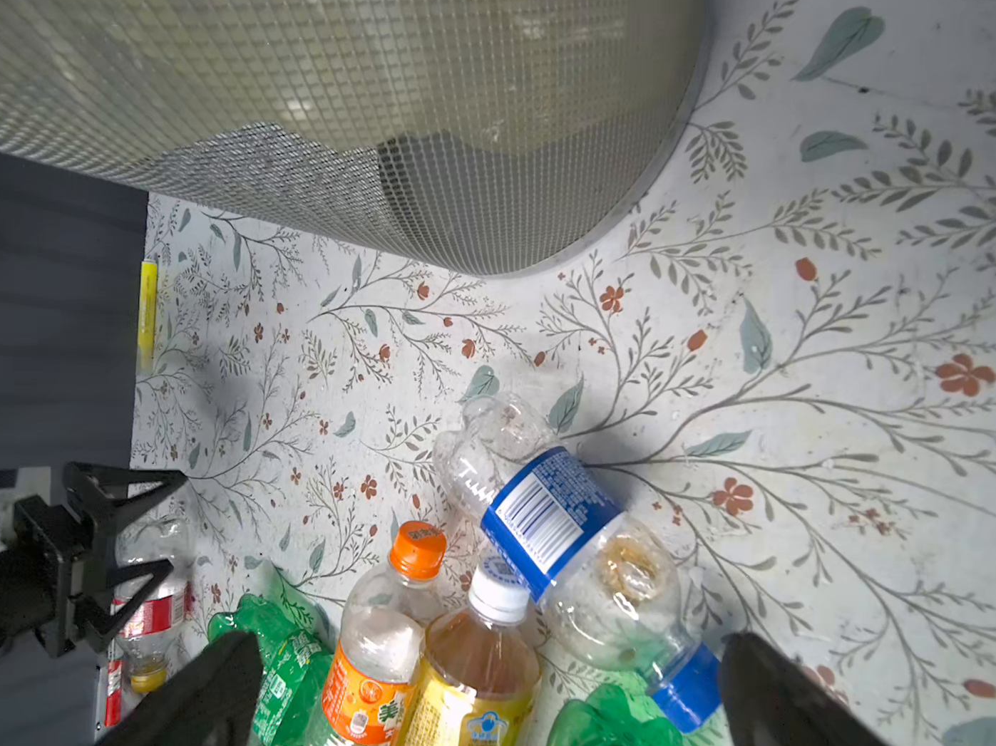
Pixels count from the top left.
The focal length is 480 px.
With pixel rows counted downward from the top edge, which has the smaller row number, the orange-capped bottle located at (381, 633) or the blue-labelled bottle located at (545, 516)?
the blue-labelled bottle
Shove the blue-labelled bottle located at (545, 516) away from the orange-capped bottle located at (381, 633): does it go right or left in this picture?
right
Measuring in pixels up from the bottom edge of the photo, is the orange-capped bottle located at (381, 633) at a greater height than the blue-labelled bottle located at (545, 516)?
no
